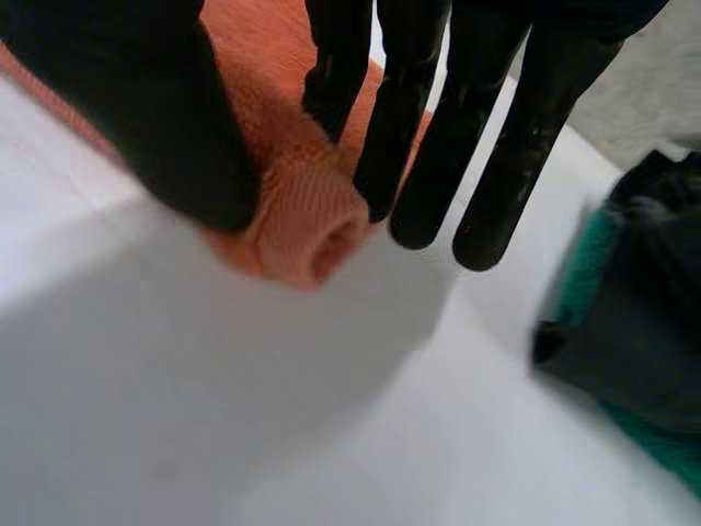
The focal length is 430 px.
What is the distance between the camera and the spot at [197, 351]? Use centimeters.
10.6

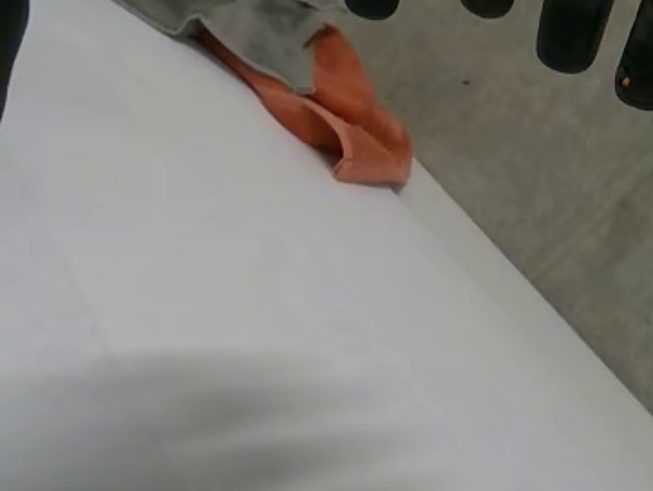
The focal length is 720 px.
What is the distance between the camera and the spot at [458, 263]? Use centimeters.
58.4

